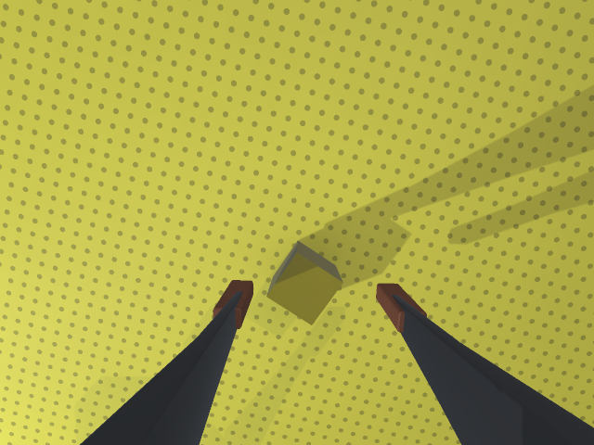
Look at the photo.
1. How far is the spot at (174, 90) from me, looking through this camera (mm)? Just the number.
140
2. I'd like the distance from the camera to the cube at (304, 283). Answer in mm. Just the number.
125
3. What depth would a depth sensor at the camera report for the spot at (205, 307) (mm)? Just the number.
158
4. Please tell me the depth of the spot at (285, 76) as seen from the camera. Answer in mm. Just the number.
138
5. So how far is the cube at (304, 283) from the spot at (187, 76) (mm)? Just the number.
130
